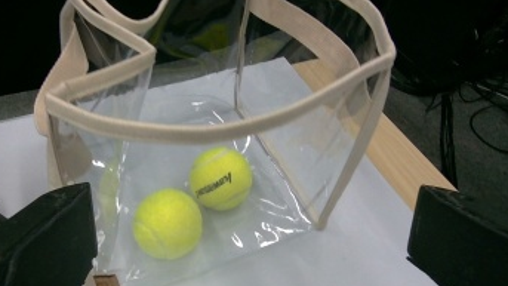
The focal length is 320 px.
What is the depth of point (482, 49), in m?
1.41
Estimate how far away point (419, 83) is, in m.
1.47
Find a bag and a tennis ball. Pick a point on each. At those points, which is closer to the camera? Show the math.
Bag: pixel (165, 97), depth: about 45.7 cm
Tennis ball: pixel (168, 215), depth: about 28.9 cm
Compare the depths: 28.9 < 45.7
Answer: tennis ball
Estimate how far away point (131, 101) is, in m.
0.23
